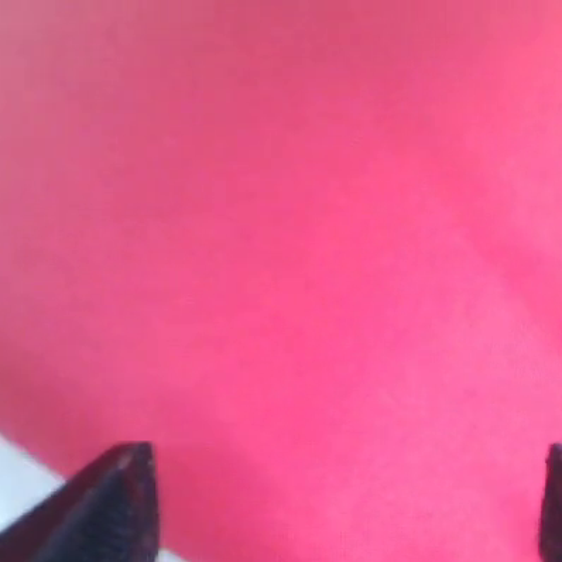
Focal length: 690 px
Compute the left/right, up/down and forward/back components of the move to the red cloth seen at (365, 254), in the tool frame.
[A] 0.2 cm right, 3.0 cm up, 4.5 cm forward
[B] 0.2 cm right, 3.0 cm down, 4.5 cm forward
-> A
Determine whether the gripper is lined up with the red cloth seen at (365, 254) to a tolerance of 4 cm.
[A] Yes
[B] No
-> A
